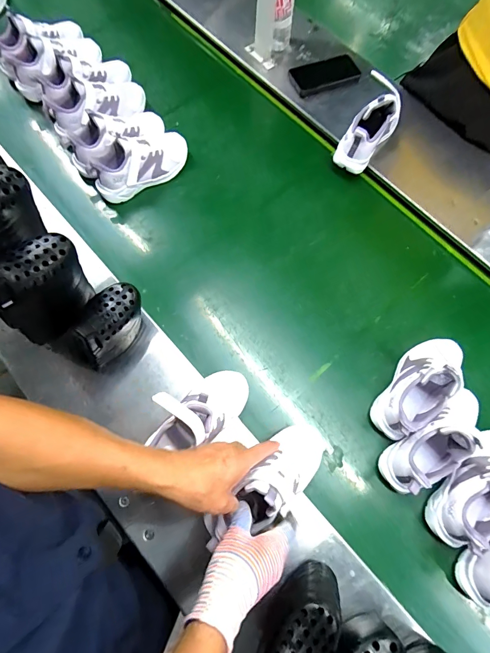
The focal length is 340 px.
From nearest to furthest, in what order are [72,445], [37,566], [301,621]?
[37,566]
[72,445]
[301,621]

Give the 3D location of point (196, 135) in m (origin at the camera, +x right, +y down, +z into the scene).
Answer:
(-0.116, -0.455, 0.819)

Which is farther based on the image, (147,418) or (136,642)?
(147,418)

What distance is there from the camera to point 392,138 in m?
0.793

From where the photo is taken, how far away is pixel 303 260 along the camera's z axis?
700 millimetres

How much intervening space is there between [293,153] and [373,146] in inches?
7.20

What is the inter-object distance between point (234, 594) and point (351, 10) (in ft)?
8.763

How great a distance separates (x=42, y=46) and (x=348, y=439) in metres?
1.021

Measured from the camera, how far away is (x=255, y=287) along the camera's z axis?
0.695 metres

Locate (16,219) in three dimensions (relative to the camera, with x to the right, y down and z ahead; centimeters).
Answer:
(-33.3, -15.6, 50.1)

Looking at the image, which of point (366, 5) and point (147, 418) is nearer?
point (147, 418)

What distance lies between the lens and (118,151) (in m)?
0.670

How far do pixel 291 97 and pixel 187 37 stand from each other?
1.179 ft

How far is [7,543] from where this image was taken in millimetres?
263

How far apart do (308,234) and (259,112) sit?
0.362 m

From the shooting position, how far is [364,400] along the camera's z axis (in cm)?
62.2

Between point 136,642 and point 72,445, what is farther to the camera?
point 136,642

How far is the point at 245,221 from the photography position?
0.734 metres

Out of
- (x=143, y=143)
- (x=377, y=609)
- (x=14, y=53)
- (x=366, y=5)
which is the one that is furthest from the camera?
(x=366, y=5)

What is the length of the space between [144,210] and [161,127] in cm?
18.0

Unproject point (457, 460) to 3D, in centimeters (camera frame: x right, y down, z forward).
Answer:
(31.4, 19.9, 50.8)

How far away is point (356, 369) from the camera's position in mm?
636

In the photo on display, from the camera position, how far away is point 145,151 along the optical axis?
2.256 ft
